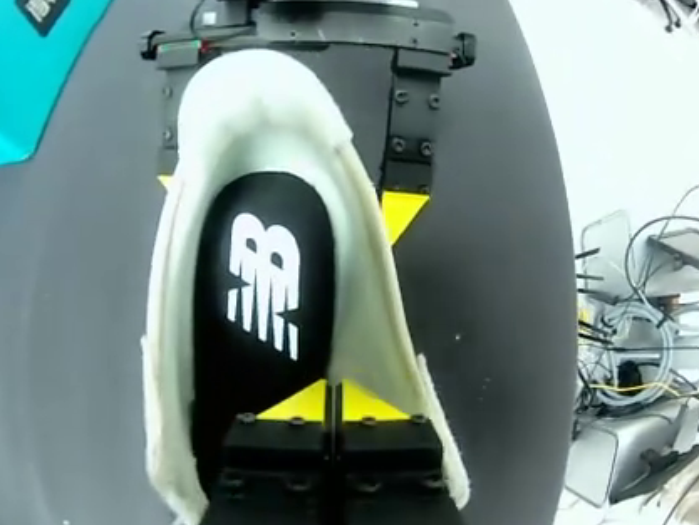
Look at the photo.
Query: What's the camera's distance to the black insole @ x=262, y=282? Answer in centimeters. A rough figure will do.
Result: 12 cm
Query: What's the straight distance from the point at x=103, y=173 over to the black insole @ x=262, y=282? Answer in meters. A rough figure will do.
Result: 0.17 m
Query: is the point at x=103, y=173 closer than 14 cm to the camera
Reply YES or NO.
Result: NO
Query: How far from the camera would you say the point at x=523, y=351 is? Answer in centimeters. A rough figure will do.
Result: 18 cm
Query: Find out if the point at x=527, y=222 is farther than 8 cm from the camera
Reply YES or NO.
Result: YES
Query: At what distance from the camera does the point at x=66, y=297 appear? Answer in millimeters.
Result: 177 mm
